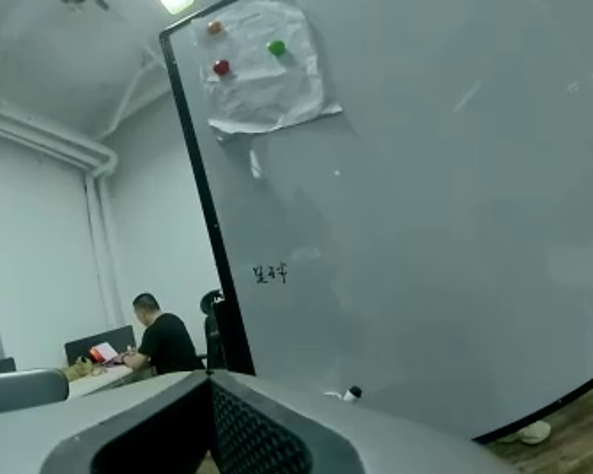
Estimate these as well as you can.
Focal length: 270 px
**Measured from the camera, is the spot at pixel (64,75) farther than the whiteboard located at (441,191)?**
yes

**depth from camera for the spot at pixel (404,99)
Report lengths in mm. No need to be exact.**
397 mm

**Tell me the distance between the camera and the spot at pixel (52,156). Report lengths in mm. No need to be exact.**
1916 mm

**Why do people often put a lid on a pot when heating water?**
A lid keeps heat and steam in, so the water boils faster.

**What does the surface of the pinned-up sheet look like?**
It is pale and covered in creases and wrinkles.

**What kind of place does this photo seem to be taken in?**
It looks like an indoor office or workroom with pale walls and pipes running along them.

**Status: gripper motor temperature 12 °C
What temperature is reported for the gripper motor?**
The gripper motor temperature is reported as 12 °C.

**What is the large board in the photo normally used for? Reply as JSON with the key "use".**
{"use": "writing and drawing with erasable markers"}

